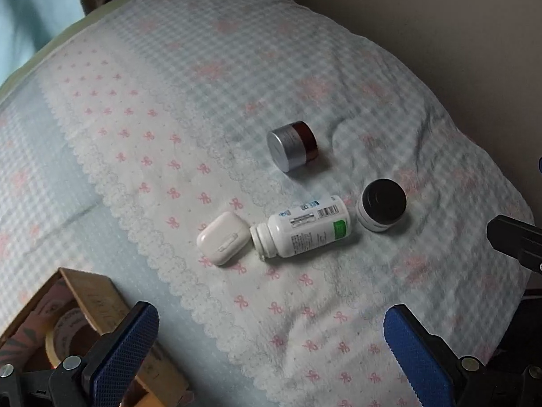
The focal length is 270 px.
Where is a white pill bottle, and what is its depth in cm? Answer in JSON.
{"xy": [315, 223], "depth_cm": 28.0}
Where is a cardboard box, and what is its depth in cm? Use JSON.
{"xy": [159, 372], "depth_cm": 22.5}
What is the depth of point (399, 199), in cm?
28.9
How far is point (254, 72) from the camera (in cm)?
36.1
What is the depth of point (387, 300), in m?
0.303
